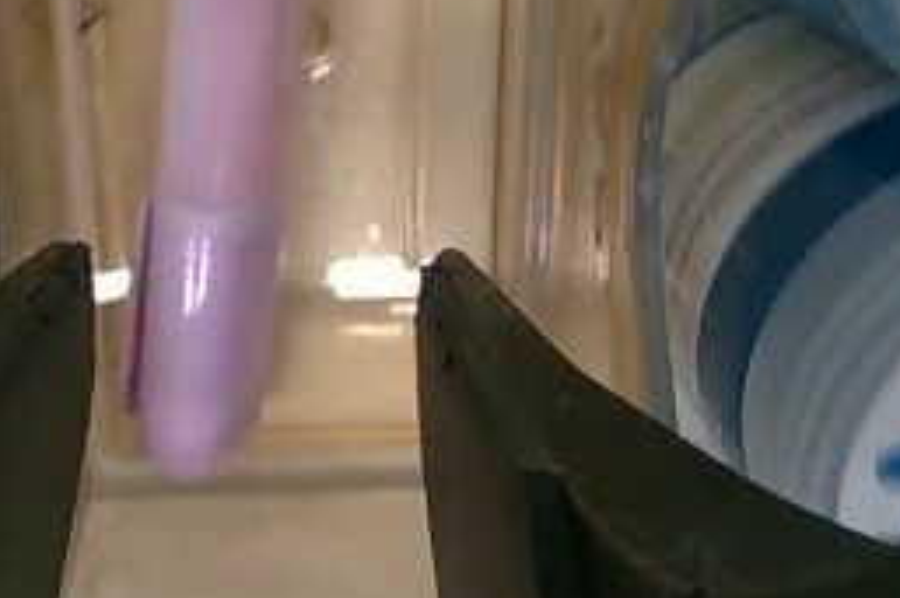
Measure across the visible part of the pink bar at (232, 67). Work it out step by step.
True size ≈ 1.7 cm
Endpoints: (167, 60), (292, 74)
Size in pixels = sqrt((292 - 167)^2 + (74 - 60)^2) = 126 px
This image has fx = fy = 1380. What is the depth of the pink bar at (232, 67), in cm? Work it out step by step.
Distance from the camera = focal length * true size / size in pixels = 1380 * 1.7 / 126 = 18.6 cm
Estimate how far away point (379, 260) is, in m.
0.218
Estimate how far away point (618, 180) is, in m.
0.165
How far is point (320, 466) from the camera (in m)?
0.229
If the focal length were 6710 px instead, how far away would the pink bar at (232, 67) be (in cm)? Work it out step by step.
Distance from the camera = focal length * true size / size in pixels = 6710 * 1.7 / 126 = 90.5 cm
